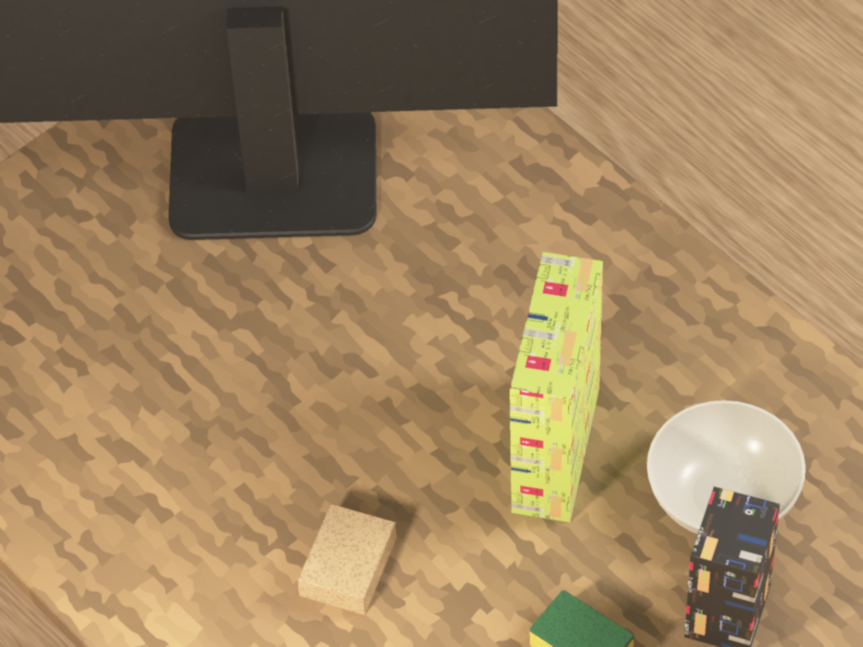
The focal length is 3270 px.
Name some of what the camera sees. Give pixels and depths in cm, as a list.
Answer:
- bowl [723, 459]: 326.3 cm

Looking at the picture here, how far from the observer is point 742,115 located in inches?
169.45

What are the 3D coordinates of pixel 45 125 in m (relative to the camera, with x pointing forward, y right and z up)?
(4.327, -0.511, 0.263)

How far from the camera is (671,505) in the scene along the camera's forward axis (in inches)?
126.69

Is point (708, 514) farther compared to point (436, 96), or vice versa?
point (436, 96)

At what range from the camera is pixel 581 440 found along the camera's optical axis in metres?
3.211

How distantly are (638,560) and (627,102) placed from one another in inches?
48.66

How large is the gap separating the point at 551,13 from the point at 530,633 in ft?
2.050

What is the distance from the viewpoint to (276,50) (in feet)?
10.736

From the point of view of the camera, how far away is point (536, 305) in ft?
10.213

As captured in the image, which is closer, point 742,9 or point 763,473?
point 763,473

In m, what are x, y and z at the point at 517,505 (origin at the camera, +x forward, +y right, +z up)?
(3.227, 0.085, -0.180)

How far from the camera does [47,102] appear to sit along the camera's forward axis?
11.079 ft

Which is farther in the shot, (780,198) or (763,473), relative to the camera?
(780,198)

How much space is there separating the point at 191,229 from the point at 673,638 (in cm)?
69.4

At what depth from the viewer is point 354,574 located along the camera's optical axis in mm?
3168

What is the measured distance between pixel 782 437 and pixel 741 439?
0.047 meters

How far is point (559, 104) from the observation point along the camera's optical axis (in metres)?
4.324
